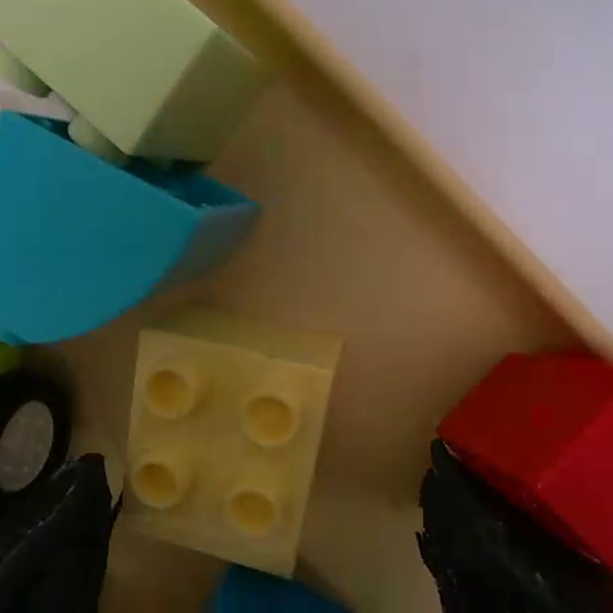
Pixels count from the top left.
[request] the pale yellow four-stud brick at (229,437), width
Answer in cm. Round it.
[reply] Probably around 3 cm.
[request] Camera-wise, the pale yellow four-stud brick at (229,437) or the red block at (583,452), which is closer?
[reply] The red block, it seems.
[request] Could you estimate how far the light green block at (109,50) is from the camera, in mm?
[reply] 68 mm from the camera.
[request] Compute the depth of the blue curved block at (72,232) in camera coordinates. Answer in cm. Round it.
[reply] The camera is 7 cm from the blue curved block at (72,232).
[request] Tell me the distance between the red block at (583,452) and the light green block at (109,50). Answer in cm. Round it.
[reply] Around 8 cm.
